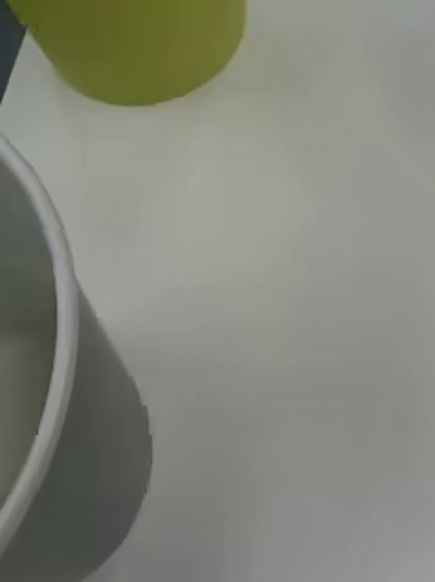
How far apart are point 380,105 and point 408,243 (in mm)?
109

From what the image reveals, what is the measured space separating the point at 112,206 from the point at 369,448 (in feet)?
0.771

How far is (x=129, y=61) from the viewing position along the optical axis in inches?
18.59

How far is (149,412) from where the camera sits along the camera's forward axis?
0.446 meters

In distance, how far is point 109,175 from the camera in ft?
1.678

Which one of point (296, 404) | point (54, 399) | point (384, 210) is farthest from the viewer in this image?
point (384, 210)

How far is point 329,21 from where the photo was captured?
0.538 metres

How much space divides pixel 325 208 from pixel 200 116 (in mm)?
117

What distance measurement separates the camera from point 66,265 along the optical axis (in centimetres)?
22.7

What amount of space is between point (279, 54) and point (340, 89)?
0.056 m

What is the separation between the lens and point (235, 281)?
47.0cm

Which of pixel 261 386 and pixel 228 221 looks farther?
pixel 228 221

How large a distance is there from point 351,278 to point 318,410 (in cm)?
8.8

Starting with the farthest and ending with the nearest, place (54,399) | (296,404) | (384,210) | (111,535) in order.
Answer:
(384,210)
(296,404)
(111,535)
(54,399)

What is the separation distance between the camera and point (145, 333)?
0.464 meters

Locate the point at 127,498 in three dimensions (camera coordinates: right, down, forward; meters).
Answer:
(-0.049, 0.113, 0.400)

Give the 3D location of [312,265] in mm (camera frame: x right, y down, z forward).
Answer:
(62, -17, 467)

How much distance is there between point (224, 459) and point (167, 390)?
0.182ft

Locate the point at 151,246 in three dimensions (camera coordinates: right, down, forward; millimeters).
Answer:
(-44, -30, 487)

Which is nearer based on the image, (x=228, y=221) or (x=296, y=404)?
(x=296, y=404)

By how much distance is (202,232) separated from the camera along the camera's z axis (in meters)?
0.486

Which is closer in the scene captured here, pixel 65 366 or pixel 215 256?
pixel 65 366

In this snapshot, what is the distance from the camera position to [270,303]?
1.513 feet
